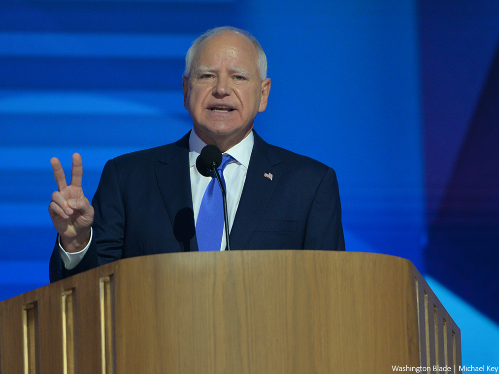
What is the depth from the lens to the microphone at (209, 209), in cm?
991.2
